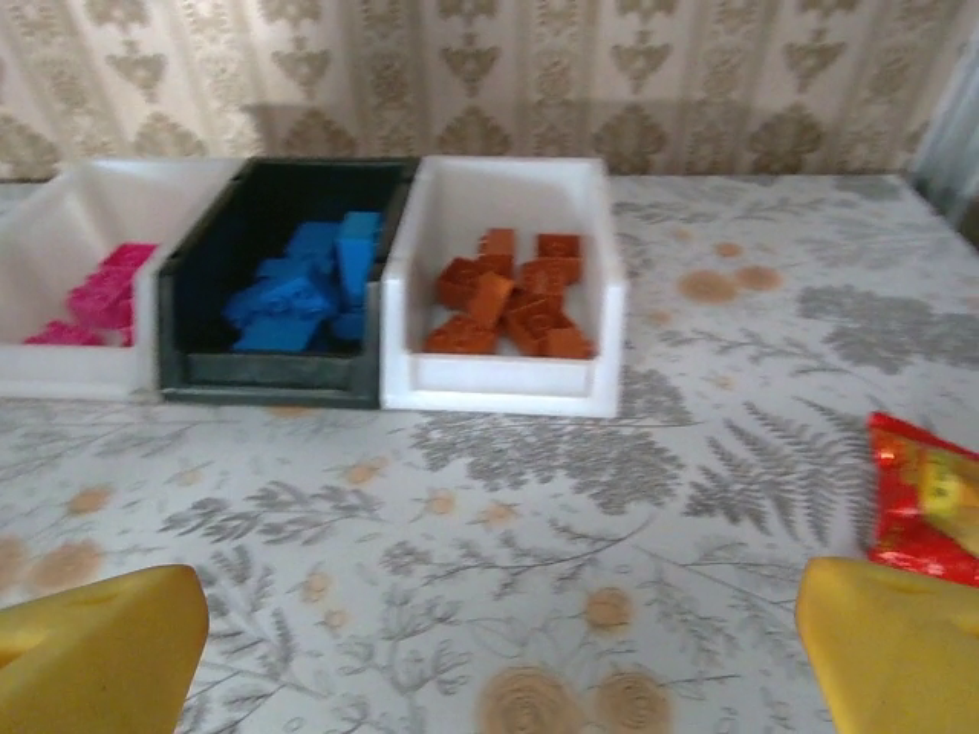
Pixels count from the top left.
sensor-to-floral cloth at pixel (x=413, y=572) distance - 271 millimeters
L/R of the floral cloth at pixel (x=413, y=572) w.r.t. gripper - left
